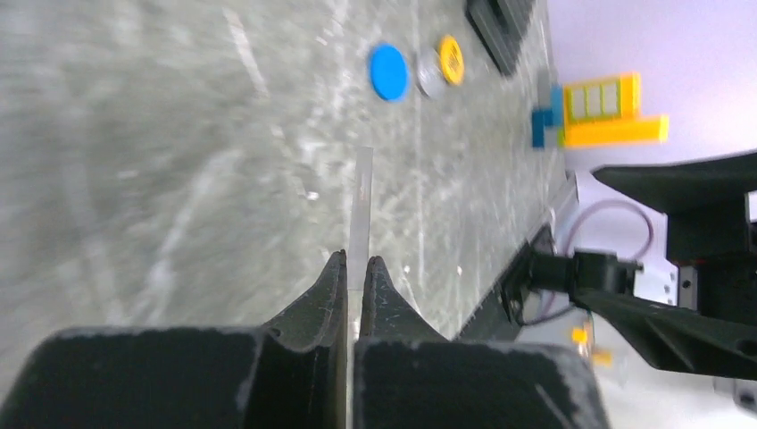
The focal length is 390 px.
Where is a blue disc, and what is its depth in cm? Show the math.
Position in the image: (390, 73)
Opposite edges: (389, 45), (389, 100)
Size in pixels = 100 - 45 = 55 px
Physical size ≈ 5.0 cm
Depth = focal length × physical size / size in pixels = 390 × 5.0 / 55 = 35.5 cm
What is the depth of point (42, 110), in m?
0.18
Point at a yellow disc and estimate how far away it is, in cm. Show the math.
Position in the image: (450, 55)
Opposite edges: (449, 35), (453, 84)
Size in pixels = √((453 - 449)² + (84 - 35)²) = 49 px
Physical size ≈ 5.3 cm
Depth = focal length × physical size / size in pixels = 390 × 5.3 / 49 = 42.2 cm
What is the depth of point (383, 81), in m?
0.35
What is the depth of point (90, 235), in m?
0.20
